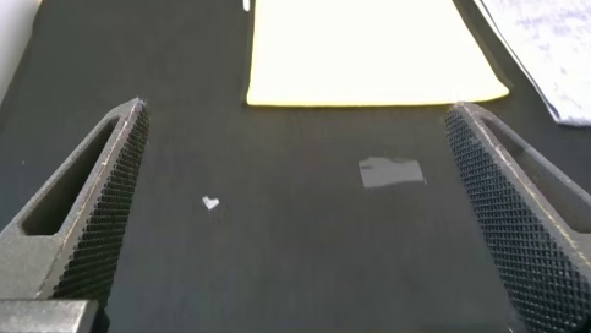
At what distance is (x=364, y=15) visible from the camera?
1.809ft

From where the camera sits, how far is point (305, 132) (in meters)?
0.43

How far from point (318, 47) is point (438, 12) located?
181mm

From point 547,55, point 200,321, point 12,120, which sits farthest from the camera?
point 547,55

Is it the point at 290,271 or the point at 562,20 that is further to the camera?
the point at 562,20

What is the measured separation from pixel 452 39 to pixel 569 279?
0.51 m

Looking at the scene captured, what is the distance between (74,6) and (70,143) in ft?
0.96

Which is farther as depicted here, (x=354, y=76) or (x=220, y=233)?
(x=354, y=76)

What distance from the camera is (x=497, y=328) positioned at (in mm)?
319

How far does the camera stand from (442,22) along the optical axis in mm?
544

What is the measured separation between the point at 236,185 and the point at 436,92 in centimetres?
26.1

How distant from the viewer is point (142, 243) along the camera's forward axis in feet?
1.14

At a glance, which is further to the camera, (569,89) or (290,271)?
(569,89)

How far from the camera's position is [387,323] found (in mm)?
315

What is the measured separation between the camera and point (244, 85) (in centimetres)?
47.9

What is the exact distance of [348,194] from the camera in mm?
386

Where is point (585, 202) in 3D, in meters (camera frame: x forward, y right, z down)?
(0.088, 0.061, 0.007)

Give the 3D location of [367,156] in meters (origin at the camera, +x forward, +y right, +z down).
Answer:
(0.415, 0.073, -0.011)

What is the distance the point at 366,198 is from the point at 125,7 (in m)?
0.47

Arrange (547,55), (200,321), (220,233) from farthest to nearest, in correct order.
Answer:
1. (547,55)
2. (220,233)
3. (200,321)

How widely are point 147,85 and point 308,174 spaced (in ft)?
0.79

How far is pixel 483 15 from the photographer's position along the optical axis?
0.56m

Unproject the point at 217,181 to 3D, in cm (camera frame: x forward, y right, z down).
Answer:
(39.3, -7.9, 1.5)
